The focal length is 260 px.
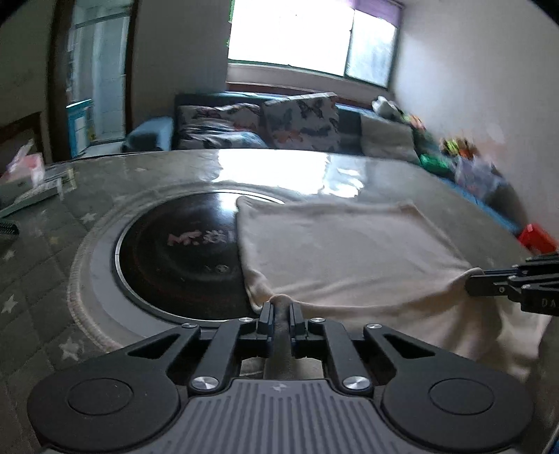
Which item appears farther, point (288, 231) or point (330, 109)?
point (330, 109)

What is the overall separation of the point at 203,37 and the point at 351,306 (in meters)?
2.163

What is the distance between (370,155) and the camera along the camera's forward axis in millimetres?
2009

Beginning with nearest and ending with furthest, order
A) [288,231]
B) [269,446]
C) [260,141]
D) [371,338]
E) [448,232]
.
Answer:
[269,446] → [371,338] → [288,231] → [448,232] → [260,141]

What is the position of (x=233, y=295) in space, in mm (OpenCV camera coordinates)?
(-40, 42, 213)

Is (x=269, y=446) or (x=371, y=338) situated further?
(x=371, y=338)

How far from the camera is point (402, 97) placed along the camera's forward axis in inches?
99.18

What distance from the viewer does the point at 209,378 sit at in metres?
0.062

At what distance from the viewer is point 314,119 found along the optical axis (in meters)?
1.845

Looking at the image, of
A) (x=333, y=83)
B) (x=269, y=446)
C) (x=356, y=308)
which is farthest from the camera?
(x=333, y=83)

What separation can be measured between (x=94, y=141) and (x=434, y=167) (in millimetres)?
4357

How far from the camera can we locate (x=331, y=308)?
0.633 ft

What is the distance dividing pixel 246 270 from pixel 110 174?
0.351 metres

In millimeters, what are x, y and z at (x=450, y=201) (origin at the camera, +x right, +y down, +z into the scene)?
(383, -101, 489)

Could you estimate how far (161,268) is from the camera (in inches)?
8.86

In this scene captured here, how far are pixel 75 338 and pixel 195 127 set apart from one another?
1.748 meters

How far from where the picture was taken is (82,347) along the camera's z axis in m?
0.137

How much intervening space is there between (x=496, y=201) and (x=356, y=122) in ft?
4.563

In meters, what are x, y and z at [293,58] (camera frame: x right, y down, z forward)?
(0.134, -2.055, 2.298)

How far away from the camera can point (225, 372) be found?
2.60 inches

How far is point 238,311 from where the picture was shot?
7.84 inches

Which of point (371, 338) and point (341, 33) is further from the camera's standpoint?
point (341, 33)

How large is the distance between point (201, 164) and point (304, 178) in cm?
19.2
